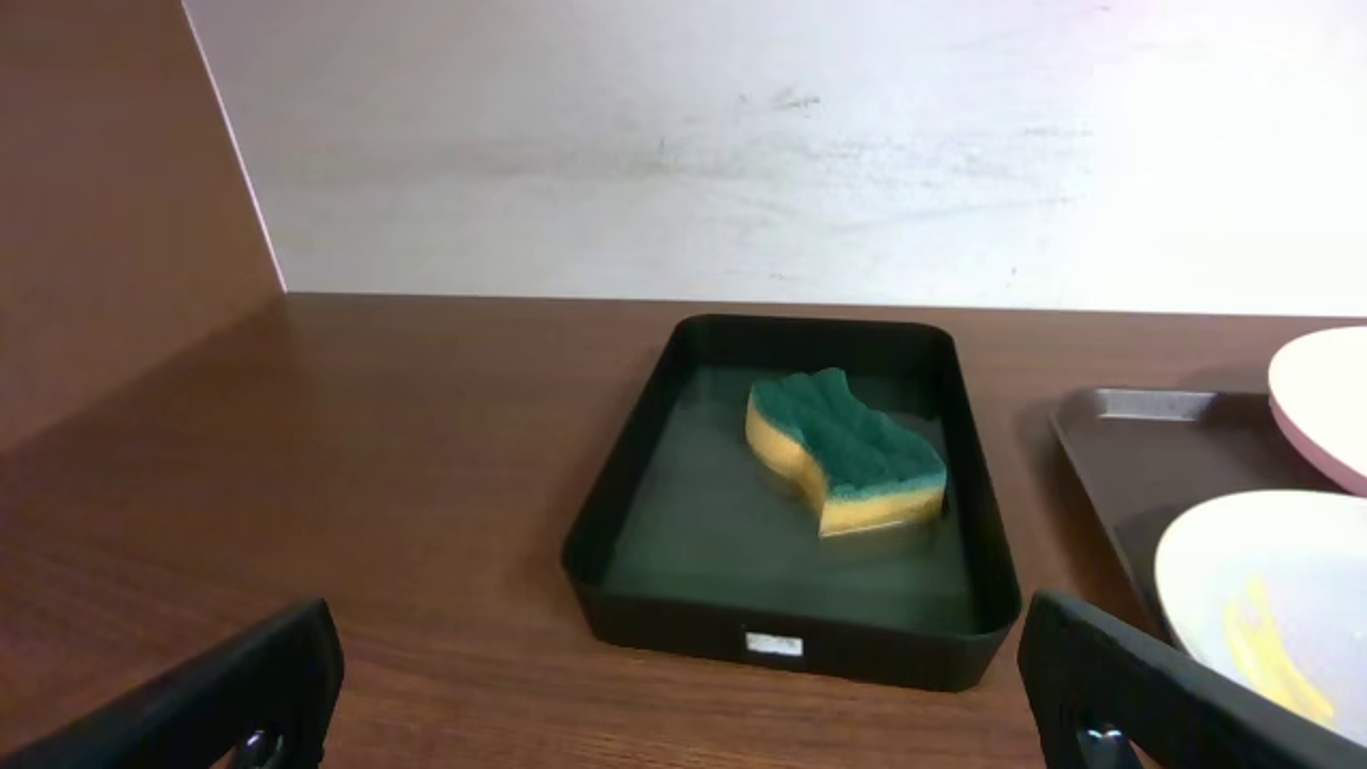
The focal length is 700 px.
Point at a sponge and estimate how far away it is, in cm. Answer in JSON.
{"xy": [866, 468], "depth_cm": 35.1}
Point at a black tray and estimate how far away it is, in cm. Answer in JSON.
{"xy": [710, 577], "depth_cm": 33.0}
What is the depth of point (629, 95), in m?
0.56
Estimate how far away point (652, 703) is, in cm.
27.9
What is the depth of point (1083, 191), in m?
0.54
